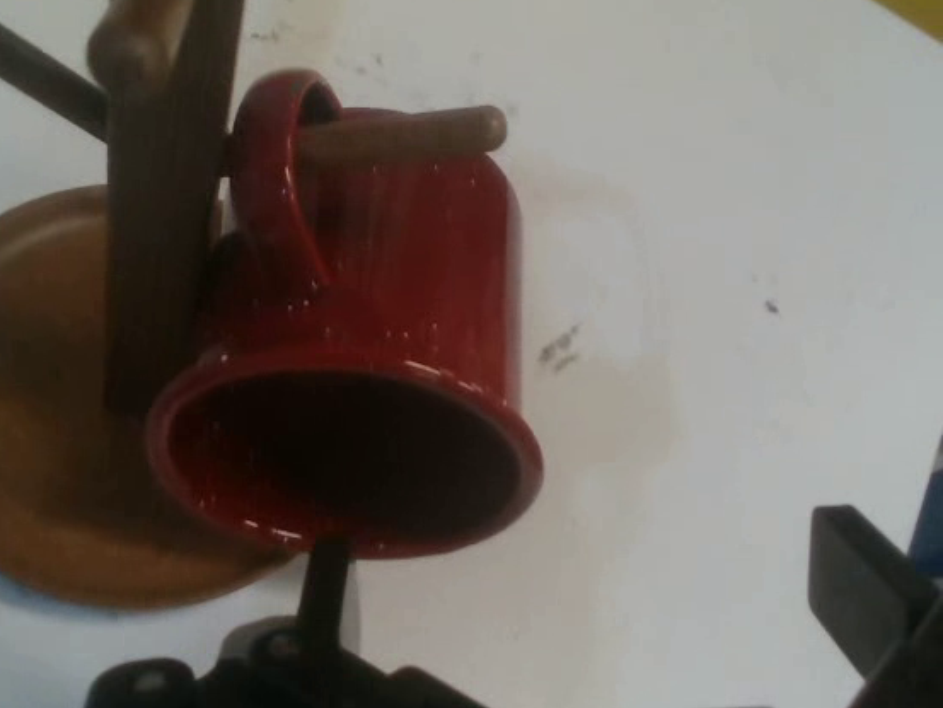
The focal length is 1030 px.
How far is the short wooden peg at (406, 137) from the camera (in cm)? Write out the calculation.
Actual size ≈ 4.5 cm
Opposite edges: (296, 147), (505, 129)
Size in the image = sqrt((505 - 296)^2 + (147 - 129)^2) = 210 px
Depth = focal length * actual size / size in the image = 1030 * 4.5 / 210 = 22.1 cm
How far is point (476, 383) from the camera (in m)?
0.239
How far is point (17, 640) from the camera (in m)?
0.296
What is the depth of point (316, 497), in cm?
29.8
